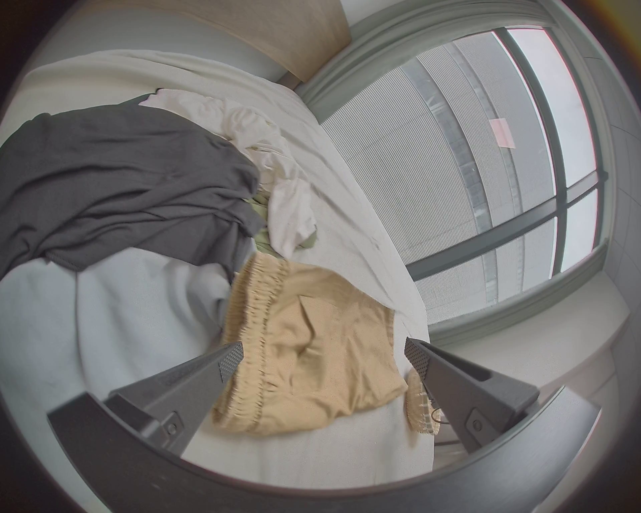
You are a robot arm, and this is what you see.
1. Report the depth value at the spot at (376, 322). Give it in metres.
0.423 m
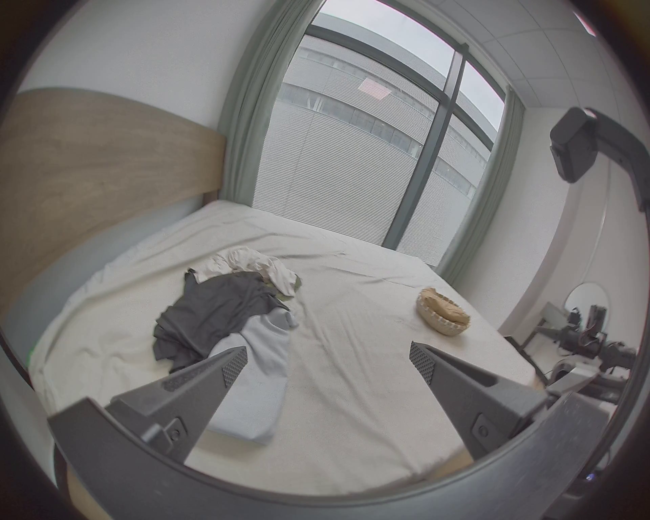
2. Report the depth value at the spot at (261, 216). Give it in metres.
1.147 m
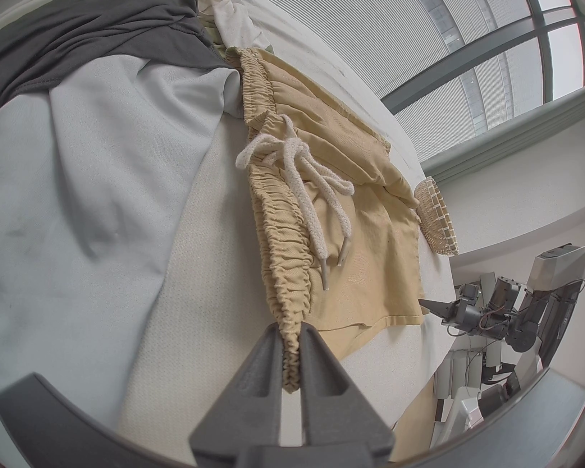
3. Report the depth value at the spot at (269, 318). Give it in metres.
0.132 m
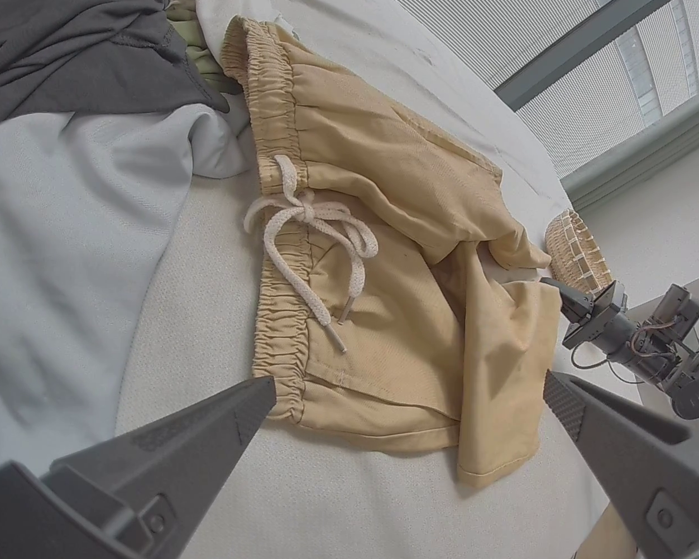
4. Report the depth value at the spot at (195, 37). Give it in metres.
0.174 m
